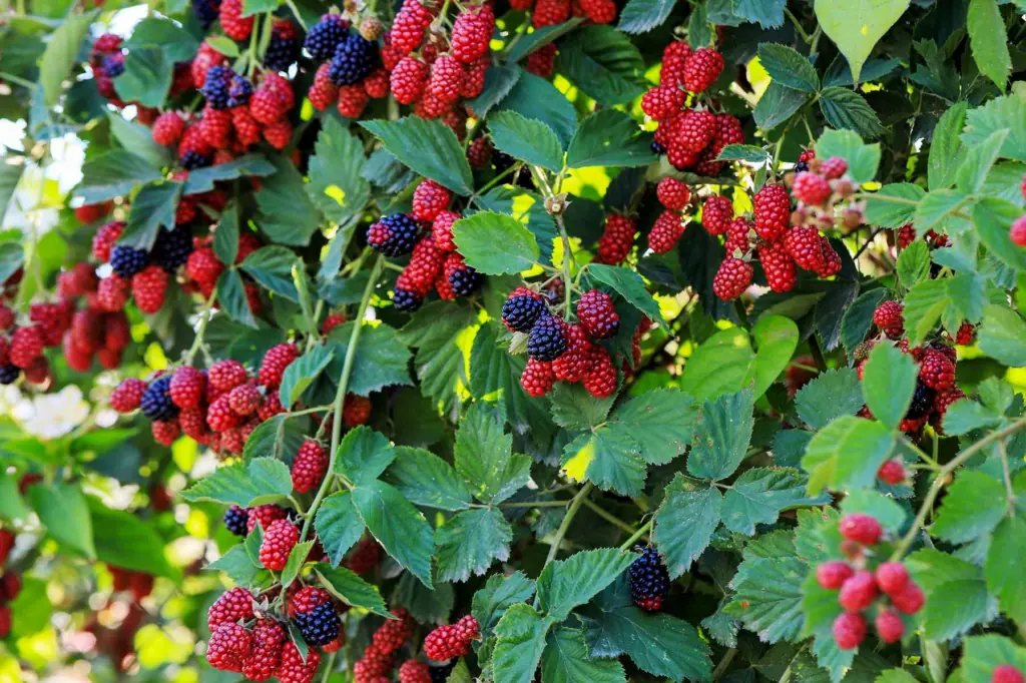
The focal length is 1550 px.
<question>If I drew a straight line from the blackberry at pixel (648, 580) to the green leaf at pixel (426, 148), how long would it be?</question>
<answer>23.3 centimetres.</answer>
<question>Estimate depth: the green stem at pixel (343, 395).</question>
<answer>77.6 centimetres.</answer>
<question>distance from camera to the blackberry at pixel (648, 580)?</question>
<answer>69.7 centimetres.</answer>
<question>What's the distance to the green leaf at pixel (426, 148) from the camera position?</question>
<answer>75.4 centimetres.</answer>
<question>What is the distance between the camera and pixel (468, 456)?</question>
<answer>73.1 centimetres.</answer>
<question>What's the distance from my viewpoint to pixel (876, 0)?</question>
<answer>68.1 centimetres.</answer>
<question>Checking: how far is the green stem at pixel (343, 395) from pixel (513, 100)?</question>
<answer>17.0 centimetres.</answer>
